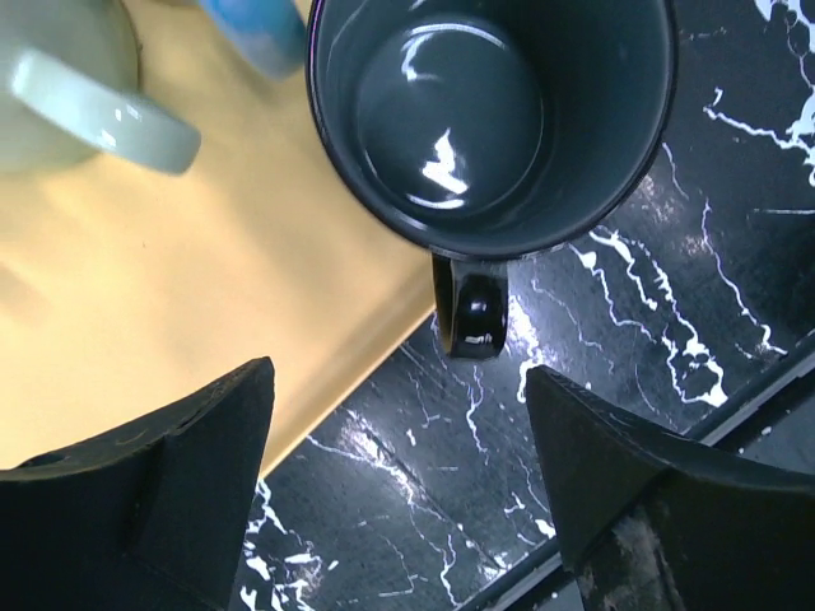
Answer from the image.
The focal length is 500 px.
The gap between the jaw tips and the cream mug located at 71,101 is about 0.11 meters.
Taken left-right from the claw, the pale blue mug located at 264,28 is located 0.03 meters left.
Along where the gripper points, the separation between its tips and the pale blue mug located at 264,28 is 0.04 meters.
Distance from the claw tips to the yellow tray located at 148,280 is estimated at 0.12 meters.
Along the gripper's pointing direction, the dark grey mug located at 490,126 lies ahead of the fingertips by 0.10 meters.
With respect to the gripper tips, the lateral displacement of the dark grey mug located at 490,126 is 0.03 meters right.
